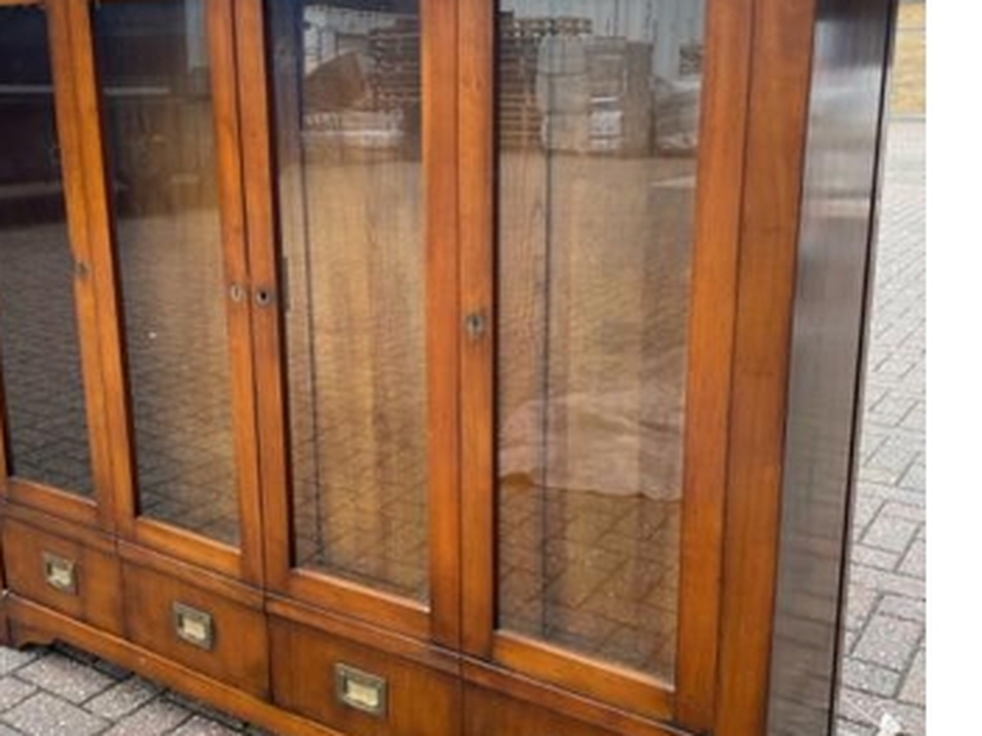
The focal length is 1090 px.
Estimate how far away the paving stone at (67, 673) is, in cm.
249.0
